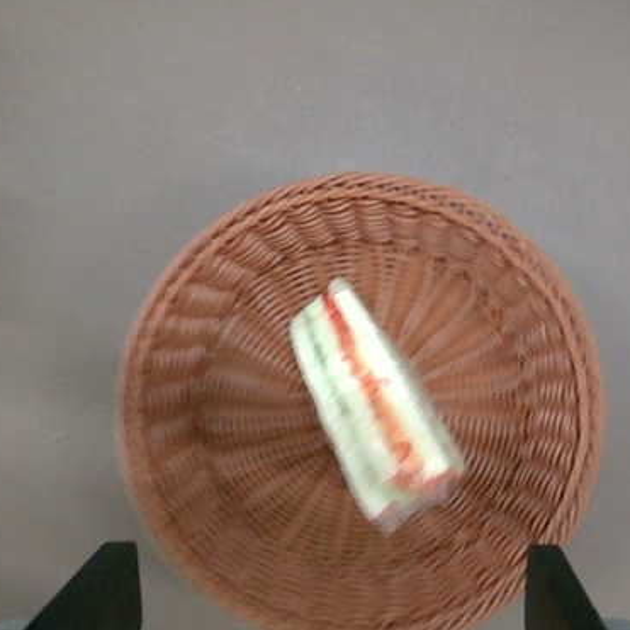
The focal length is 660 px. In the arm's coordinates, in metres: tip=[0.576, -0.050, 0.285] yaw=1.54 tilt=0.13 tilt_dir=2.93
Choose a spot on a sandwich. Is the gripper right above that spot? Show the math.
Sandwich: pixel (374, 410)
Going straight down, the gripper lands at: (353, 430)
Error right in the image ≈ 0.011 m
Error up in the image ≈ 0.010 m
Image right, in the arm's axes = (cos(yaw), sin(yaw)) = (cos(1.54), sin(1.54)) = (0.031, 1.000)
Image up, in the arm's axes = (-sin(yaw), cos(yaw)) = (-1.000, 0.031)
Move = error right · image right + error up · image up = 0.011 · (0.031, 1.000) + 0.010 · (-1.000, 0.031) = (-0.010, 0.011) m
New position = tip + move = (0.576, -0.050) + (-0.010, 0.011) = (0.566, -0.039) m
Distance to move = √((-0.010)² + 0.011²) = 0.015 m
Lined up (within 0.02 m)? 0.015 < 0.02, so yes
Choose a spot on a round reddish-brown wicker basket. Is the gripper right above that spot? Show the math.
Round reddish-brown wicker basket: pixel (211, 438)
Going straight down, the gripper lands at: (353, 430)
Error right in the image ≈ -0.097 m
Error up in the image ≈ -0.022 m
Image right, in the arm's axes = (cos(yaw), sin(yaw)) = (cos(1.54), sin(1.54)) = (0.031, 1.000)
Image up, in the arm's axes = (-sin(yaw), cos(yaw)) = (-1.000, 0.031)
Move = error right · image right + error up · image up = -0.097 · (0.031, 1.000) + (-0.022) · (-1.000, 0.031) = (0.019, -0.098) m
New position = tip + move = (0.576, -0.050) + (0.019, -0.098) = (0.595, -0.148) m
Distance to move = √(0.019² + (-0.098)²) = 0.100 m
Lined up (within 0.02 m)? 0.100 ≥ 0.02, so no
